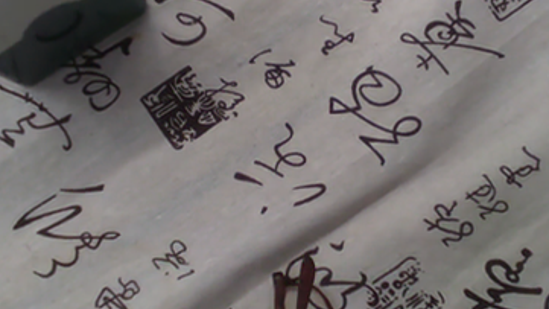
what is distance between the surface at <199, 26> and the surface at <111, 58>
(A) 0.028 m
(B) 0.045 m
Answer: B
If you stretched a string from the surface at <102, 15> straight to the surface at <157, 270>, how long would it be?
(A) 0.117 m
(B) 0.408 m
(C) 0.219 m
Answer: A
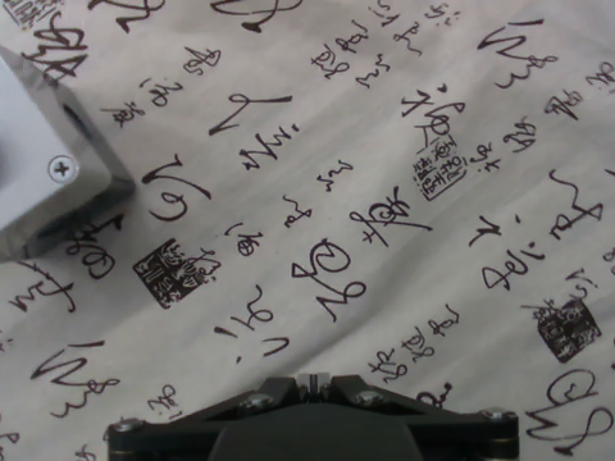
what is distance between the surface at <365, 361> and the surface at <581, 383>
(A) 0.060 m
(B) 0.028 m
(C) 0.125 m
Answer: C
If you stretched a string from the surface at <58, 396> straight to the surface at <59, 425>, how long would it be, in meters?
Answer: 0.016 m.
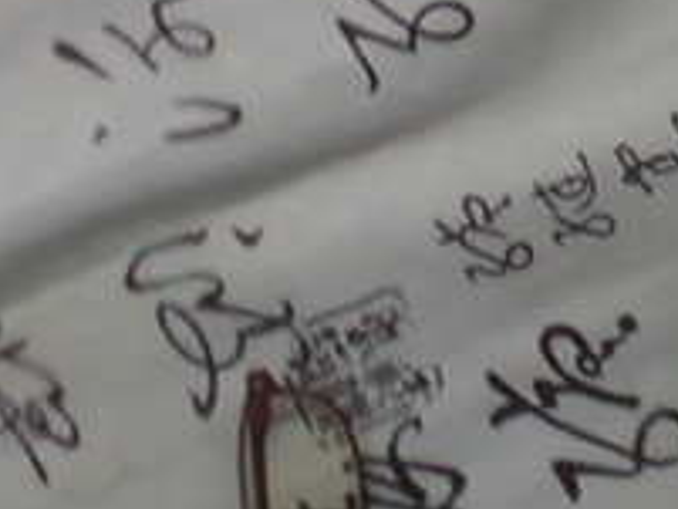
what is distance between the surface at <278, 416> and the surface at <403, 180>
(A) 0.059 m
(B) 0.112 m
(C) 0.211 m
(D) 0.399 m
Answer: A
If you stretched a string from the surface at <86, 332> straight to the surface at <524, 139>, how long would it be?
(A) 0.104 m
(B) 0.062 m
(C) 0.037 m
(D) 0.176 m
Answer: A
